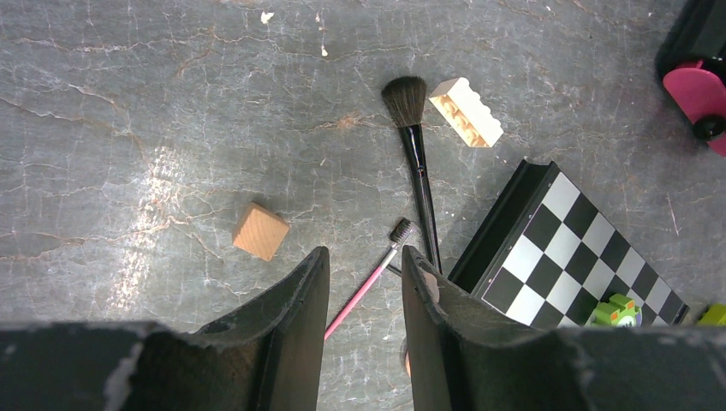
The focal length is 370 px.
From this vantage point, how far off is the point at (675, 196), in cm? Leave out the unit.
47.9
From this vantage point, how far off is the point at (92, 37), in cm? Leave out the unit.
23.4
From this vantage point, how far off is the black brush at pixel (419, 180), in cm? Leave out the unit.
32.3
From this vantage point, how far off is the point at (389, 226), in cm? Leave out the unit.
33.2
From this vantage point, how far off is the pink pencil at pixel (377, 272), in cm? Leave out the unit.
33.0
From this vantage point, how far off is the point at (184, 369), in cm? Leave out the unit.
3.9
